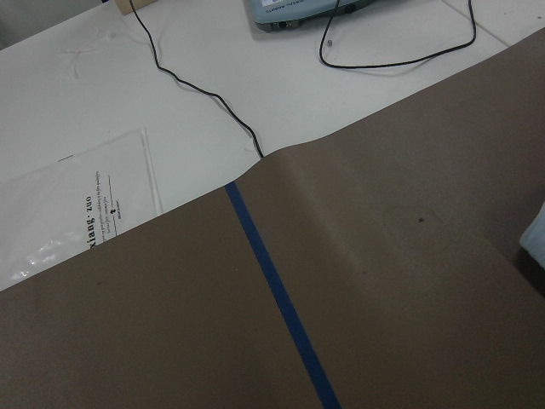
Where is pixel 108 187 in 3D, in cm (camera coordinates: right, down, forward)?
(-22.2, -2.7, 53.6)

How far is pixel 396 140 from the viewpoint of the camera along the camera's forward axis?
13.60 inches

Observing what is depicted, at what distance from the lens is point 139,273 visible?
0.330 metres

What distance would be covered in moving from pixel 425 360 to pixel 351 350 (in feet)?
0.151

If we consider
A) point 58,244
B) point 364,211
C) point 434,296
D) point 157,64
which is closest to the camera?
point 434,296

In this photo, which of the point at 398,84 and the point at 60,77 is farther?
the point at 60,77

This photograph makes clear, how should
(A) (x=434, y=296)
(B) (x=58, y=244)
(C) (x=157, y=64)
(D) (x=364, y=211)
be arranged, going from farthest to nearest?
(C) (x=157, y=64), (B) (x=58, y=244), (D) (x=364, y=211), (A) (x=434, y=296)

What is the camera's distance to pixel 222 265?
317 mm

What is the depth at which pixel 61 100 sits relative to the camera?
2.198 ft

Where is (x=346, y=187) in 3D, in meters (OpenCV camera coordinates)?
(0.061, -0.017, 0.331)

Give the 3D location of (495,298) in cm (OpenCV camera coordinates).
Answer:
(14.6, 6.0, 25.9)

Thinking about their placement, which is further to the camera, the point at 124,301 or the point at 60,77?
the point at 60,77

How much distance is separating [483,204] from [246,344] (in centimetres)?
20.3

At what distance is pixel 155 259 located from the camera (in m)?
0.333

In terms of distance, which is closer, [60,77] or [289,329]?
[289,329]

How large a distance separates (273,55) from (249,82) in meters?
0.063

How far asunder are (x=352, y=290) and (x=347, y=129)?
0.502 feet

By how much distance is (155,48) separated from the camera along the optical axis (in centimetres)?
69.3

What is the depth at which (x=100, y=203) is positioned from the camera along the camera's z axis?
52.2 centimetres

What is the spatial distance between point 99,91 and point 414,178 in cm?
55.5

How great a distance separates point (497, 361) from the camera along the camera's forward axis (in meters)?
0.240

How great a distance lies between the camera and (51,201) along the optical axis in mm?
543

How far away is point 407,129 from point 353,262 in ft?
0.442
